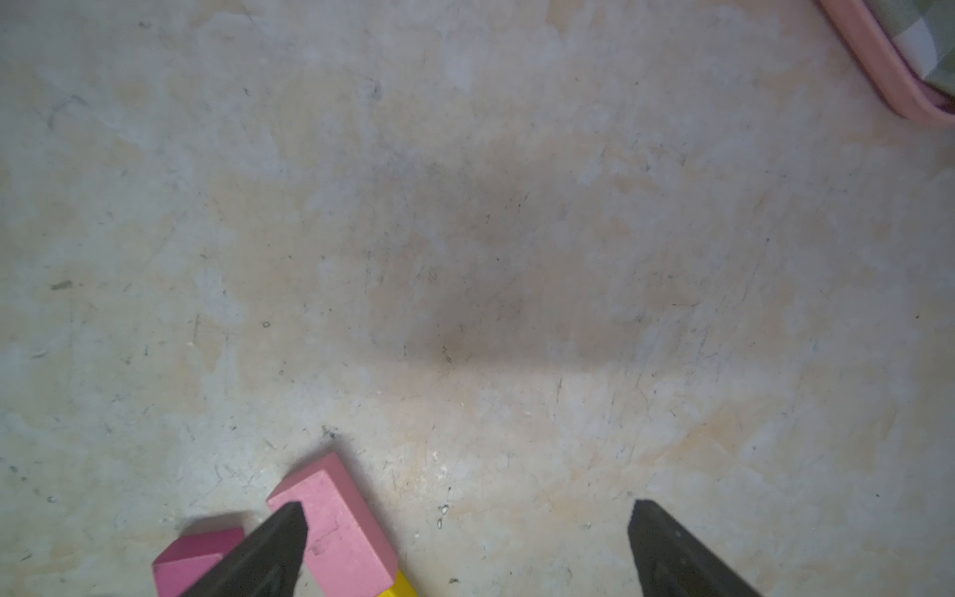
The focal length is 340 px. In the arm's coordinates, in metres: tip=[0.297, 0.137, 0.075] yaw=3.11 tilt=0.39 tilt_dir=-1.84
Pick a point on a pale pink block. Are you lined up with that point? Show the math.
Pale pink block: pixel (332, 528)
Spot straight below the gripper: (461, 416)
Gap right in the picture ≈ -0.055 m
Gap up in the picture ≈ -0.038 m
Picture right, in the arm's axes = (cos(yaw), sin(yaw)) = (cos(3.11), sin(3.11)) = (-1.000, 0.032)
Picture up, in the arm's axes = (-sin(yaw), cos(yaw)) = (-0.032, -1.000)
Move = gap right × picture right + gap up × picture up = -0.055 × (-1.000, 0.032) + (-0.038) × (-0.032, -1.000) = (0.056, 0.036) m
Target = tip + move = (0.297, 0.137) + (0.056, 0.036) = (0.353, 0.173) m
Length of the move = √(0.056² + 0.036²) = 0.067 m
Lined up (within 0.02 m)? 0.067 ≥ 0.02, so no
